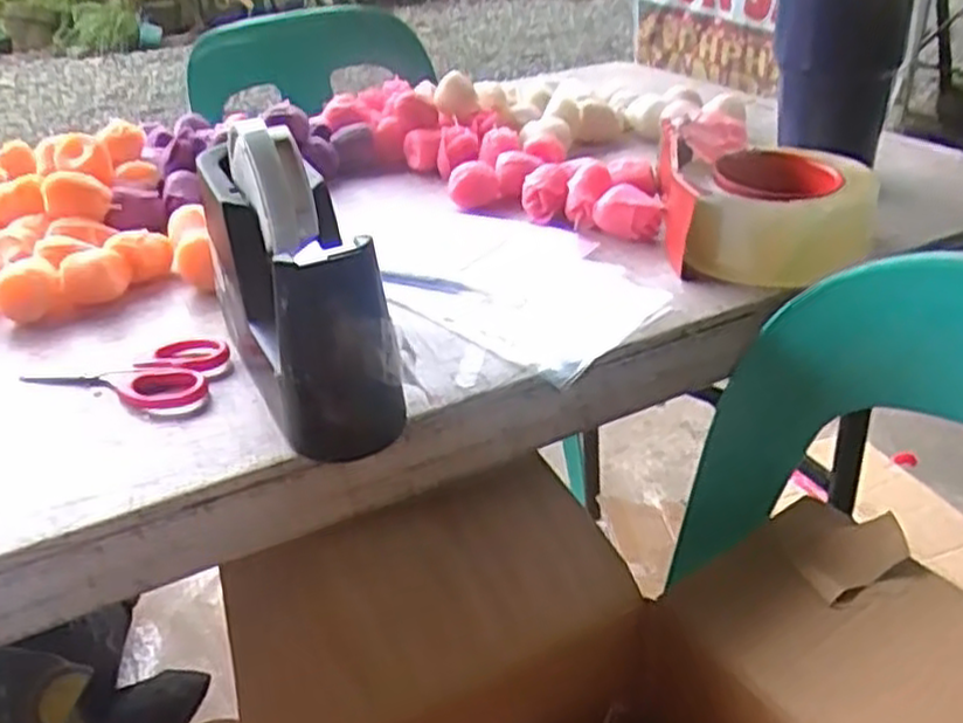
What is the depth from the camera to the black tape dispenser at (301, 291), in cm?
44.2
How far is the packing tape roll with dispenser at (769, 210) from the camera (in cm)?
58.9
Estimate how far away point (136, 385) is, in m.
0.471
